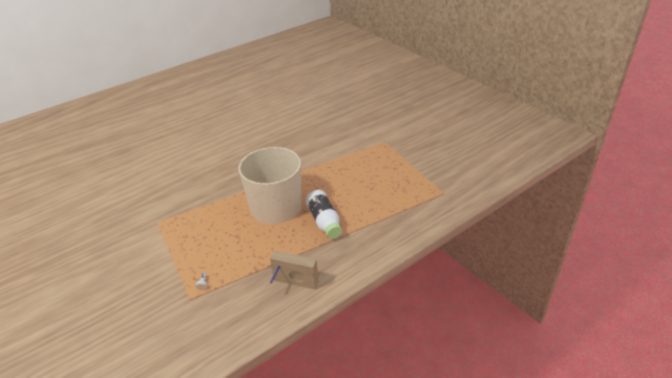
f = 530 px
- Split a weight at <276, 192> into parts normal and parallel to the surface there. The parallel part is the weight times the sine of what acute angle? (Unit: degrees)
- 87 deg
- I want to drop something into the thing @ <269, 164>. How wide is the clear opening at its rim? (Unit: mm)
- 119 millimetres
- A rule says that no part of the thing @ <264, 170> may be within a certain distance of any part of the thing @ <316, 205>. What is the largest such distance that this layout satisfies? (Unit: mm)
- 11 millimetres
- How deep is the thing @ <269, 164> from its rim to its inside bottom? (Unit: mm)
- 104 millimetres
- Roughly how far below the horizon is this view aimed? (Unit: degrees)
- 39 deg
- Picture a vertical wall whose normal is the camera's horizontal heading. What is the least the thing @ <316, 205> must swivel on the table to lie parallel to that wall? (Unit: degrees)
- 69 deg
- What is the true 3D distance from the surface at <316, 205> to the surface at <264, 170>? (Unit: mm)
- 153 millimetres
